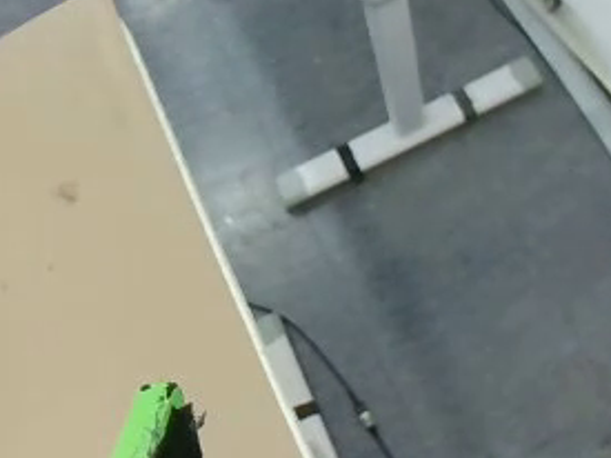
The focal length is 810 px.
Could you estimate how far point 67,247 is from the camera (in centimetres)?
48.2

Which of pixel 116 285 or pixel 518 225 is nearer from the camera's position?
pixel 116 285

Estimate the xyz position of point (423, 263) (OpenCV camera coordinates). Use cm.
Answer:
(22.6, 6.7, 154.3)

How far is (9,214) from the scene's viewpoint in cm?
49.9

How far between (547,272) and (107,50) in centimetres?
113.9

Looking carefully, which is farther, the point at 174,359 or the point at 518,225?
the point at 518,225

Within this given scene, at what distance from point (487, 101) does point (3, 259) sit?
1325 mm

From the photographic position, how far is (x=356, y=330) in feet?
4.963

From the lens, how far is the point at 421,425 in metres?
1.420

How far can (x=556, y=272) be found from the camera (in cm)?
148.7

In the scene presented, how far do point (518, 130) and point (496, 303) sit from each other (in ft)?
1.232

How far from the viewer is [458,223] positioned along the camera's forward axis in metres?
1.562

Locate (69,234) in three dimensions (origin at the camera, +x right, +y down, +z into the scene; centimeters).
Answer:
(-14.5, 0.4, 48.6)

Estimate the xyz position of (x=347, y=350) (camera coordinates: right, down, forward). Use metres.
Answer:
(0.080, 0.226, 1.501)

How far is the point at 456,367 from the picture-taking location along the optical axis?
1.452 metres

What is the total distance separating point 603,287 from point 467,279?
0.855 feet

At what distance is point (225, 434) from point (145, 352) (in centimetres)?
6.7

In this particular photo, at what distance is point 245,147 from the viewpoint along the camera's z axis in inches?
67.32

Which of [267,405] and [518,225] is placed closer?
[267,405]

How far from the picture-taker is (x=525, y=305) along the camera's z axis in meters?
1.473

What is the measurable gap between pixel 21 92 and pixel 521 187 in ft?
3.955
